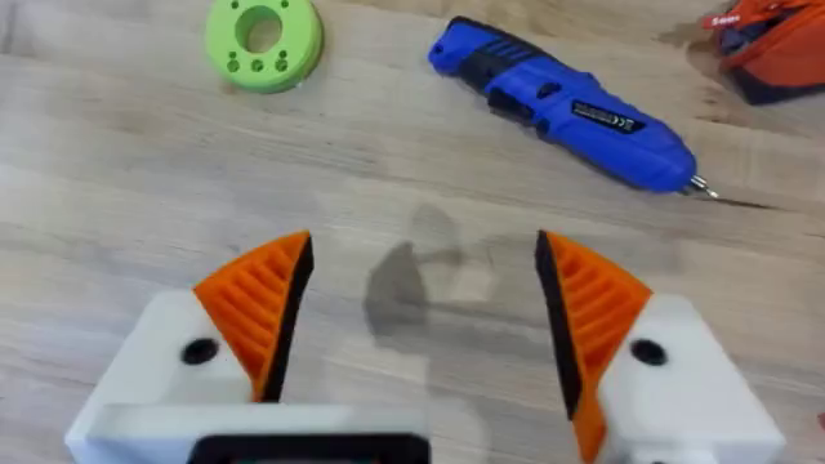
the blue pen-shaped electric screwdriver at pixel [548, 96] width, estimated: 1.9 inches.
the blue pen-shaped electric screwdriver at pixel [548, 96] span: 8.8 inches.
3D dist the blue pen-shaped electric screwdriver at pixel [548, 96] to the round green disc at pixel [264, 71]: 8.3 inches.
